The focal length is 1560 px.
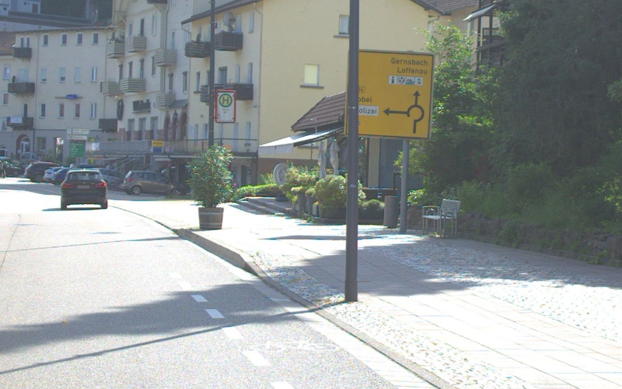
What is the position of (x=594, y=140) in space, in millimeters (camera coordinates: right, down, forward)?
(6117, -1151, 33742)

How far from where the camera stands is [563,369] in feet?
41.2

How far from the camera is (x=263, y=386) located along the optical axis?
11150 mm

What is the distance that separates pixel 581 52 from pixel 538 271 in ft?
22.5

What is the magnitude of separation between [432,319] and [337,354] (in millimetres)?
3602

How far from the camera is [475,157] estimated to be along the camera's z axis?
39.5 m

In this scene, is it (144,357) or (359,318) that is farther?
(359,318)

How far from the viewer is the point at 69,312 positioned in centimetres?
1690

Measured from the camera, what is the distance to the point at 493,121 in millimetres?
37842

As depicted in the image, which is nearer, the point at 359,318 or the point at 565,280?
the point at 359,318

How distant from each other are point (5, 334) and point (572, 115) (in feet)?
57.0

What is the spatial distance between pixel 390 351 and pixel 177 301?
5.23 m

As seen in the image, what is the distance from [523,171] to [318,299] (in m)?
15.6

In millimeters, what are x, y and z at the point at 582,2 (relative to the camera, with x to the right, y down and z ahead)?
(5156, -3615, 29706)

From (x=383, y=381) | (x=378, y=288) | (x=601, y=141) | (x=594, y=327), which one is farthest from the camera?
(x=601, y=141)

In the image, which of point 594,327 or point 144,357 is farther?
point 594,327

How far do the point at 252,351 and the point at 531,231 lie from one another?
16.9 metres

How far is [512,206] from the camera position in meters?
32.9

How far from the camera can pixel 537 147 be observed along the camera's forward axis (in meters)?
34.8

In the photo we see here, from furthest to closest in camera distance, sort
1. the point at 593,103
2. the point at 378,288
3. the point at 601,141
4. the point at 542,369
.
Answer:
1. the point at 601,141
2. the point at 593,103
3. the point at 378,288
4. the point at 542,369

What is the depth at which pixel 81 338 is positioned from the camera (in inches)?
563

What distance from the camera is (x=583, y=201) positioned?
2917cm

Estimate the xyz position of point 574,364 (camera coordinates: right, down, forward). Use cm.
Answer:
(216, 139, 1284)
